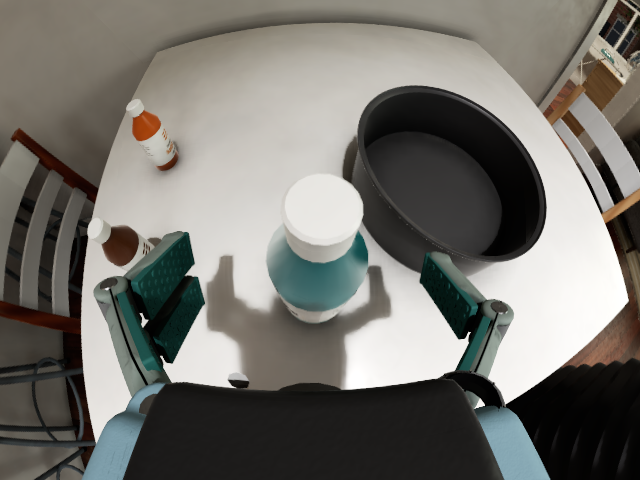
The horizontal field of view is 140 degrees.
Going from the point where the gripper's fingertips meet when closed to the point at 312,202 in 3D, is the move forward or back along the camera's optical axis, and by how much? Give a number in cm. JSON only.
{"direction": "back", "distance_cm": 4.9}

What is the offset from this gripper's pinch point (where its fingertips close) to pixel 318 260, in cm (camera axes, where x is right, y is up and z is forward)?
(0.5, 0.8, -3.8)

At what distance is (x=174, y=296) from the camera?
0.111 metres

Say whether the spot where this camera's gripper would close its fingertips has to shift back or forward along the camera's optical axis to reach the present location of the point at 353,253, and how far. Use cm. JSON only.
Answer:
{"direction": "back", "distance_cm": 1.9}

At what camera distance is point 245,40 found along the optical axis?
1.355ft

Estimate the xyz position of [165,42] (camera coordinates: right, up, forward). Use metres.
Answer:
(-0.368, 0.470, 0.421)

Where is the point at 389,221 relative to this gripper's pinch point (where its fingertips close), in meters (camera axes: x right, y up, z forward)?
(0.062, 0.030, 0.076)

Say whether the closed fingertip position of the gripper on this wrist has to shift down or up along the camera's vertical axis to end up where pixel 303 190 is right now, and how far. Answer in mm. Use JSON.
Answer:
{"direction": "up", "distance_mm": 31}

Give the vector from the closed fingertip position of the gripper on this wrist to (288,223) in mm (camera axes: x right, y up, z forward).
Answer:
(-4, 20, -51)

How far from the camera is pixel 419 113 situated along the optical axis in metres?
0.283

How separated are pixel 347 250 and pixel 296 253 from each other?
0.019 m

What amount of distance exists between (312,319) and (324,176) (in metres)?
0.118

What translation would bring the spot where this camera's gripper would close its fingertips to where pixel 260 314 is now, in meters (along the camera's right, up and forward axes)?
(-0.047, -0.051, 0.091)

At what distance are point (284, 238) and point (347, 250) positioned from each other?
0.098 feet

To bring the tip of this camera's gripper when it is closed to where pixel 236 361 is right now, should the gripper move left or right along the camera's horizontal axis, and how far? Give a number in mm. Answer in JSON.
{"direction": "left", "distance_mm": 68}

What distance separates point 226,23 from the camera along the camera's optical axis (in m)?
0.430

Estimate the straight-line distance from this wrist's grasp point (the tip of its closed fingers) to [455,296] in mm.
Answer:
71

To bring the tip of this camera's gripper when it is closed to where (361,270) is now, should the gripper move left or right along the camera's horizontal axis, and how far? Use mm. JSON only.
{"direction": "right", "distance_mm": 25}

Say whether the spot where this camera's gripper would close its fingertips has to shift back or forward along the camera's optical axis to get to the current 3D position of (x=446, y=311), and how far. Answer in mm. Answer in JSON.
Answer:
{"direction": "back", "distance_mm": 27}

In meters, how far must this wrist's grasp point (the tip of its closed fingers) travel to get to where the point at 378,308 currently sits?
0.122
